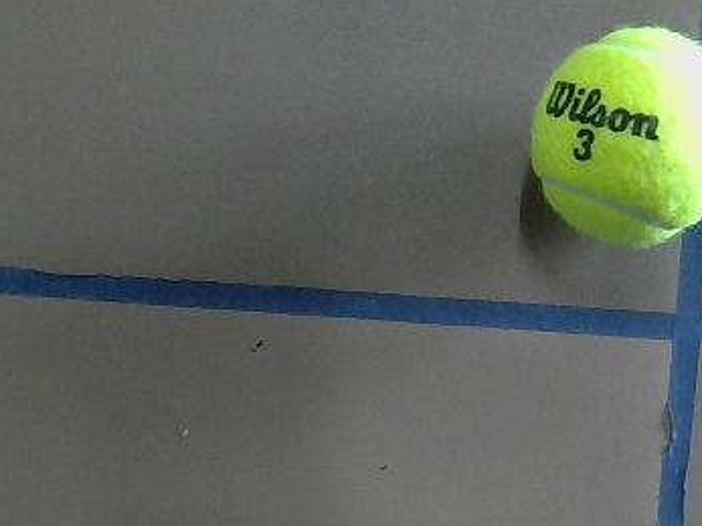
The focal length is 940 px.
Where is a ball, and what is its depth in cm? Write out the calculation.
Position in the image: (640, 122)
Opposite edges: (591, 45), (683, 229)
Size in the image = √((683 − 591)² + (229 − 45)²) = 206 px
Physical size ≈ 6.4 cm
Depth = focal length × physical size ÷ size in the image = 940 × 6.4 ÷ 206 = 29.2 cm
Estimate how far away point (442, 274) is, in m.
0.346
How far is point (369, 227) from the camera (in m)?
0.344
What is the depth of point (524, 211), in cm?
34.5
